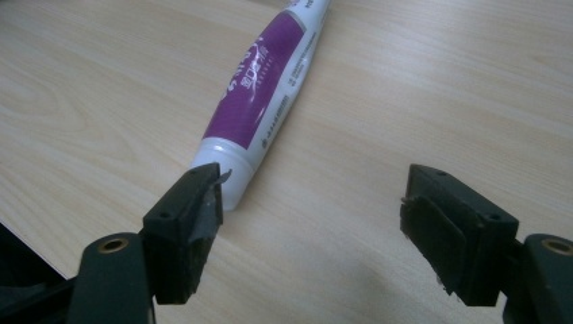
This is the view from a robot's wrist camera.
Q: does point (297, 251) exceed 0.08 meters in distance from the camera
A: yes
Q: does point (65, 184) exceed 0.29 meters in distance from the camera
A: no
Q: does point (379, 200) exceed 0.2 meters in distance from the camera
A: no
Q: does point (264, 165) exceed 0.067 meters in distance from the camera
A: yes
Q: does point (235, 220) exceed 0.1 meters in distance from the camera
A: yes
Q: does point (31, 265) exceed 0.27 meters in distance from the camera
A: no
